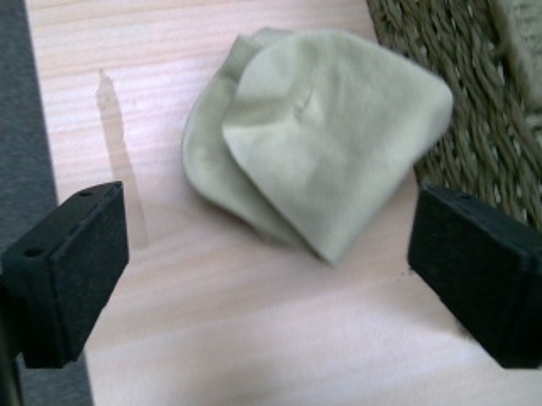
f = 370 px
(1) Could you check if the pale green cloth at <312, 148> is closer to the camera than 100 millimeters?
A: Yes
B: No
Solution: B
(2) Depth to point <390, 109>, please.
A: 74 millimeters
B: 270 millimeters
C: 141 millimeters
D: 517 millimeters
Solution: C
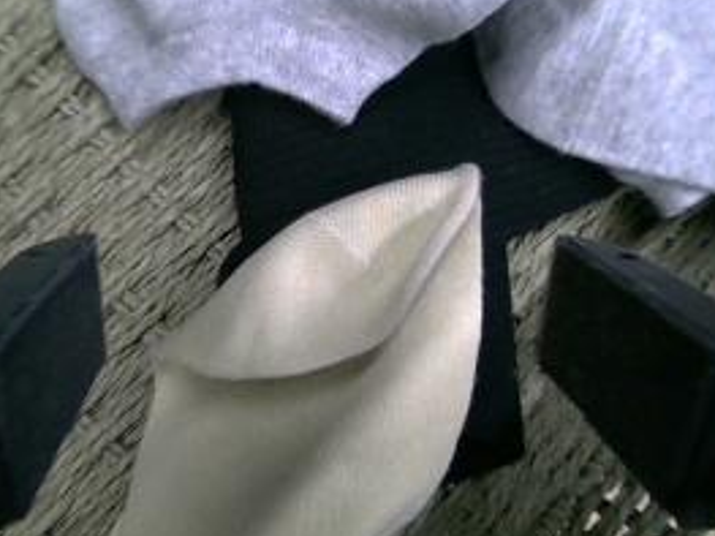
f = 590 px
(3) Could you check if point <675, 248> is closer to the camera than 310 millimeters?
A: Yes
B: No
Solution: A
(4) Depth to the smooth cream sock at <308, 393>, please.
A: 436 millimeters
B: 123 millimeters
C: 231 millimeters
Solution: B
